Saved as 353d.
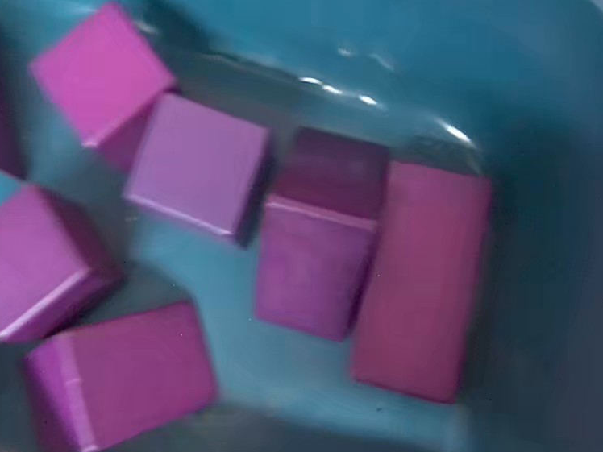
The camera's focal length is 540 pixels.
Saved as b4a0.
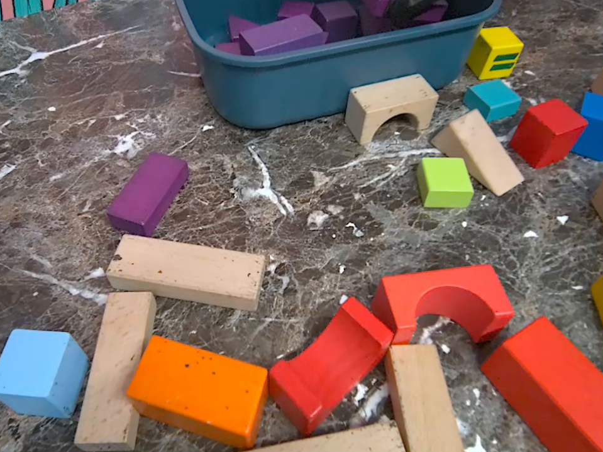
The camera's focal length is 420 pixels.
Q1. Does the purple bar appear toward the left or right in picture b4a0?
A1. Left

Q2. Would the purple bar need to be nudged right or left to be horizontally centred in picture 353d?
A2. Left

